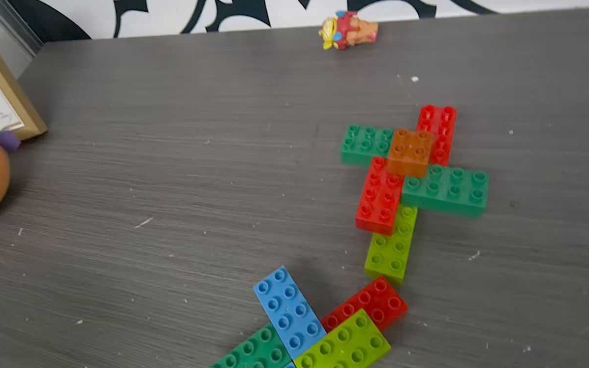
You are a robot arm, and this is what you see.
measured distance point column 393, row 70 to point column 266, row 9 (centimetres): 23.2
far object point column 393, row 70 vs point column 319, row 210: point column 393, row 70
shallower of point column 165, row 209 and point column 121, row 102: point column 165, row 209
farther item, point column 266, row 9 vs point column 437, row 79: point column 266, row 9
